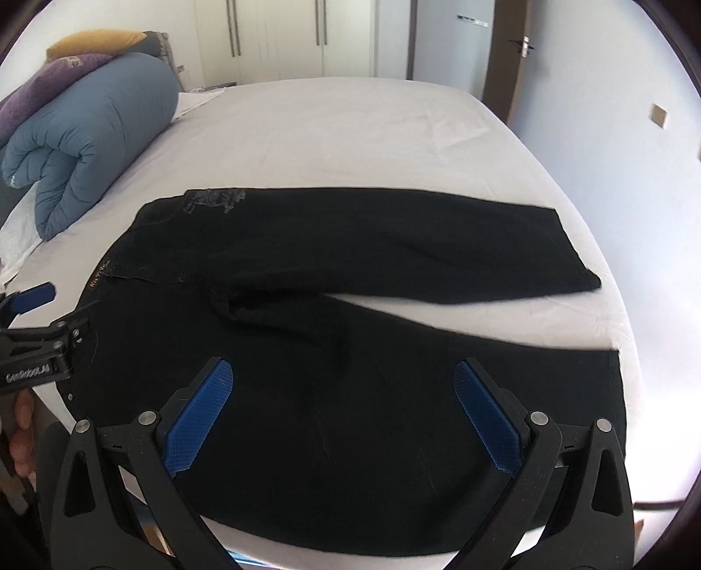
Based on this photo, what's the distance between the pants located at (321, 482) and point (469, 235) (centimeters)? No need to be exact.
33
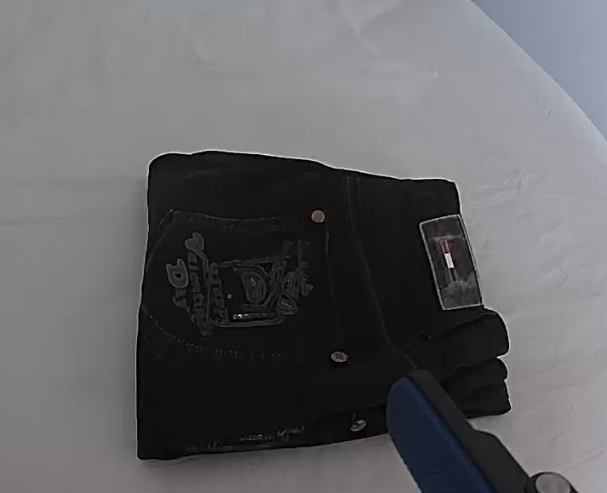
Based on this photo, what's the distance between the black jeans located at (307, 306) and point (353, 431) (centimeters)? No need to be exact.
9
